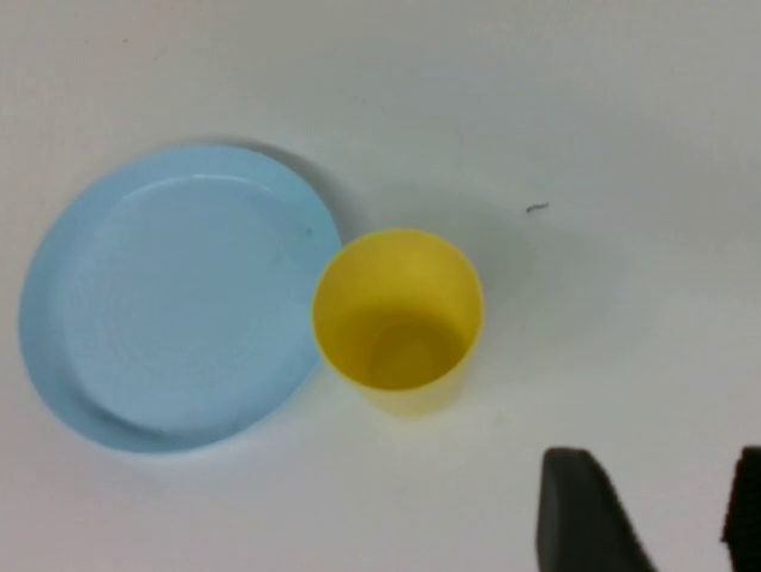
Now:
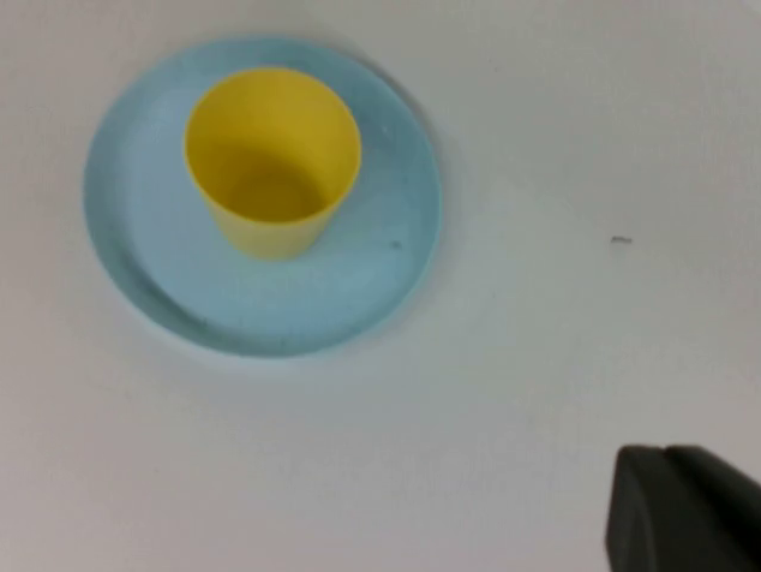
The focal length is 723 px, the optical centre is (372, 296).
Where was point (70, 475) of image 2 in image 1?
out of view
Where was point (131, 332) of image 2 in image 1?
[101, 476]
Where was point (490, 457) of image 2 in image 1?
[475, 479]
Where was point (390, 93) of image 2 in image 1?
[277, 176]
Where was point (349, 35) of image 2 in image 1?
[234, 143]
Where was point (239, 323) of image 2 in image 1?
[196, 433]
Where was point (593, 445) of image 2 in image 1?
[581, 431]
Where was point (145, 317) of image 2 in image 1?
[109, 458]
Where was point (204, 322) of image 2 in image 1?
[163, 444]
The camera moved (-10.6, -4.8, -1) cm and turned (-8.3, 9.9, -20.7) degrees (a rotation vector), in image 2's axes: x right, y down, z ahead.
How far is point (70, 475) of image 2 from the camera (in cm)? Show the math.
Match in image 1: out of view, so can't triangulate
Depth ≈ 36.8 cm
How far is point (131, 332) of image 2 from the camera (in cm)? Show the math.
Match in image 1: (101, 476)
Lens distortion: small
With the camera's turn undone = (101, 476) rotated by (8.3, -9.9, 20.7) degrees = (-77, 243)
Shift in x = -77 - 131 = -208 px
Pixels from centre = -77 - 372 = -449 px
Depth = (focal length × move right - pixels from centre × move ahead) / shift = (723 × (-10.6) - (-449) × (-1)) / (-208) = (-7663.8 - 449) / (-208) = -8112.8 / (-208) = 39.0 cm
